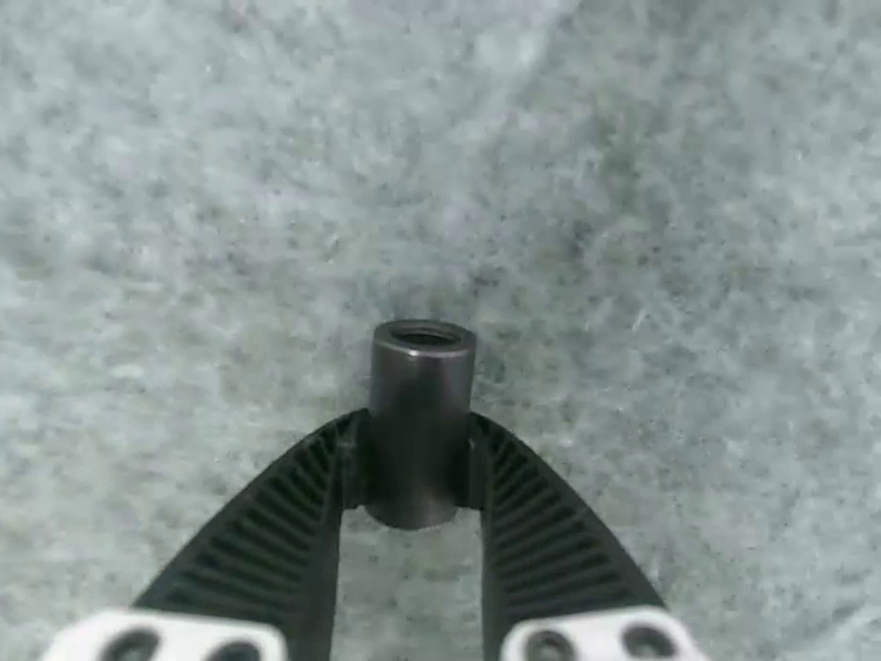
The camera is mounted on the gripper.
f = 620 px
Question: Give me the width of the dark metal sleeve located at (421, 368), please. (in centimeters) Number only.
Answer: 1.8

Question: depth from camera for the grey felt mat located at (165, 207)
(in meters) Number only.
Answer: 0.117

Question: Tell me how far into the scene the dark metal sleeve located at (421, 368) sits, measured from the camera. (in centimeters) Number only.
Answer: 10.9

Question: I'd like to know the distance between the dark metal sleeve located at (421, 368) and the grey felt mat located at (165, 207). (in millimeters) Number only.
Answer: 57

